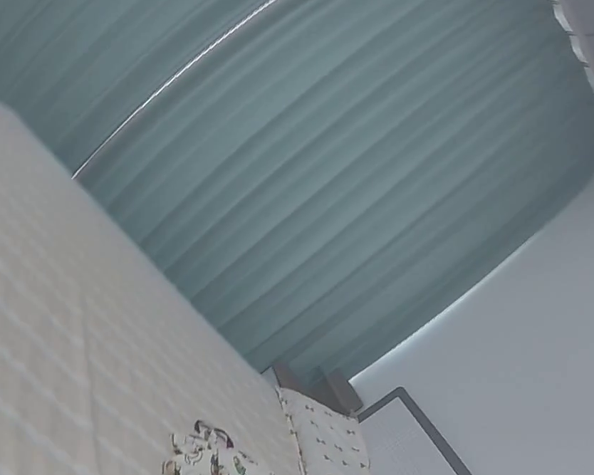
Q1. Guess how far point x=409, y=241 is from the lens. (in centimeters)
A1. I'd say 189.4 centimeters.

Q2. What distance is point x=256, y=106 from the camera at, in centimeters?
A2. Roughly 162.3 centimeters.

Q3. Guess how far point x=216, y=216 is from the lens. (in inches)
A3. 65.3 inches or so.

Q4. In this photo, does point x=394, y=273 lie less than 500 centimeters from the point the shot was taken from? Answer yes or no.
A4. Yes

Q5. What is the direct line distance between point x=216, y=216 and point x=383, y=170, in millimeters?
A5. I get 802 millimeters.

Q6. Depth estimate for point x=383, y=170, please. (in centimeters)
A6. I'd estimate 179.7 centimeters.

